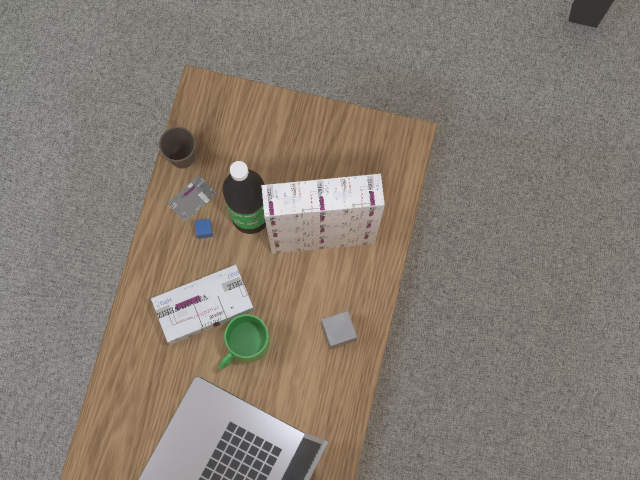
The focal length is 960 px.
Prompt: The box at 202,304 closer than 3.2 feet to the lens?
(1) Yes
(2) No
Response: 2

Prompt: distance camera the cube at 203,228
(1) 6.1 feet
(2) 9.2 feet
(3) 20.7 feet
(4) 13.8 feet
Response: 1

Prompt: Distance from camera: which is greater, the point at 29,62 or the mug at 245,340?
(1) the mug at 245,340
(2) the point at 29,62
Response: 2

Prompt: What's the camera's distance to the point at 201,191?
(1) 10.4 feet
(2) 6.3 feet
Response: 2

Prompt: At what distance from the camera does the block at 339,330 appear?
(1) 10.3 feet
(2) 5.9 feet
Response: 2

